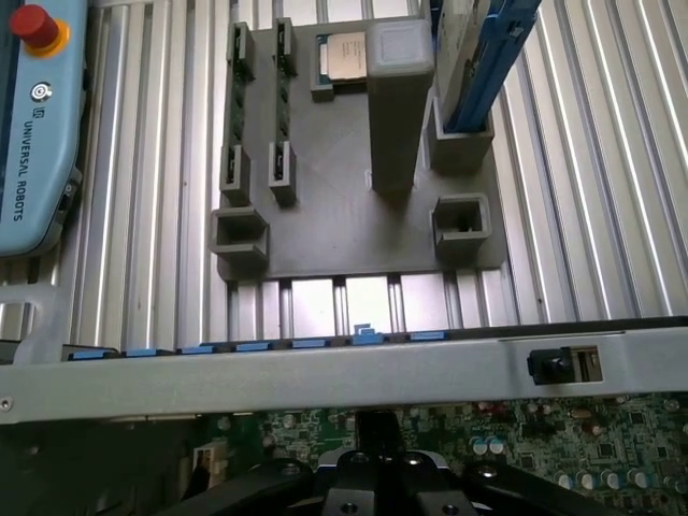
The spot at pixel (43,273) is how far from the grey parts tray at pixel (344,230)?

9.4 inches

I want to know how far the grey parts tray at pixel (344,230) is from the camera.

12.3 inches

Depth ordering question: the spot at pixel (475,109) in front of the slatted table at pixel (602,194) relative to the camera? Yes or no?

yes

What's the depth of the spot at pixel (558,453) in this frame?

9.7 inches

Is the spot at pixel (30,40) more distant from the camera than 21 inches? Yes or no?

no

